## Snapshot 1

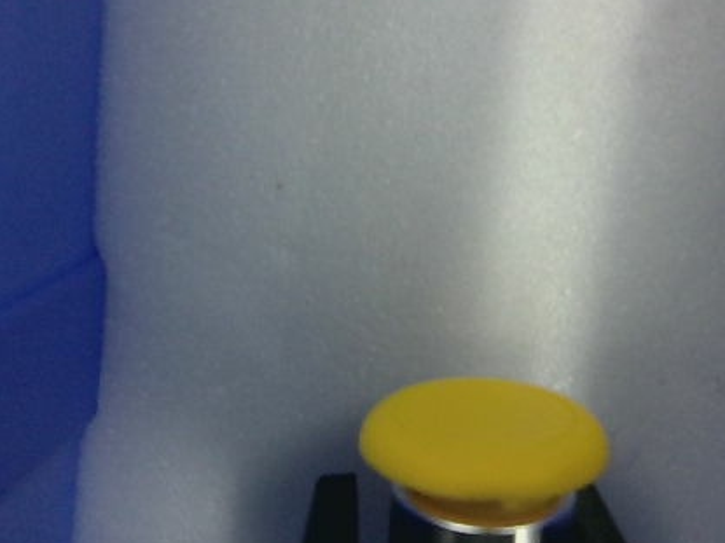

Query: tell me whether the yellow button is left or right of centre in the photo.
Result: right
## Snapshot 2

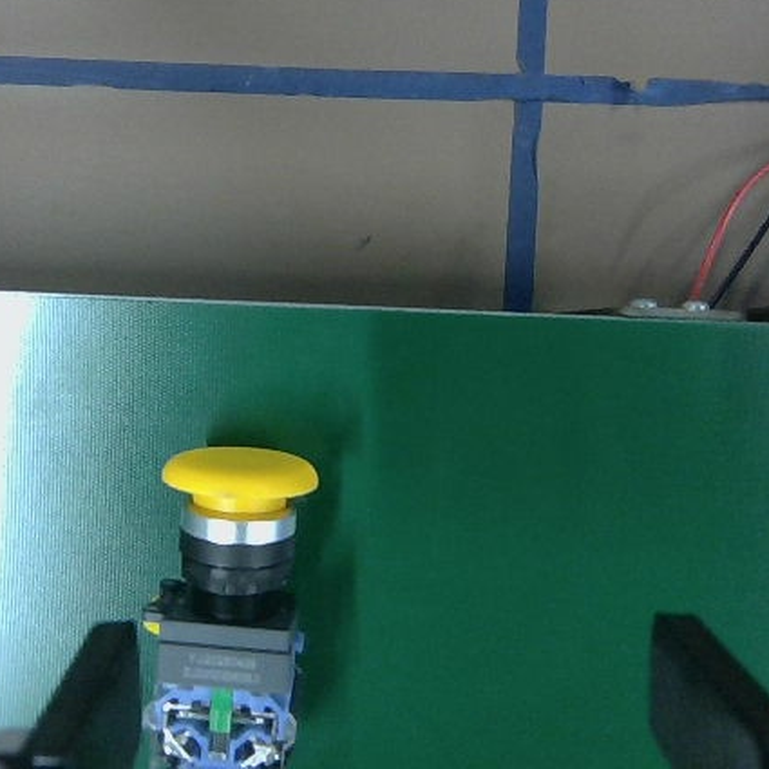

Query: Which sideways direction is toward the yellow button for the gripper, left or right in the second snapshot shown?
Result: left
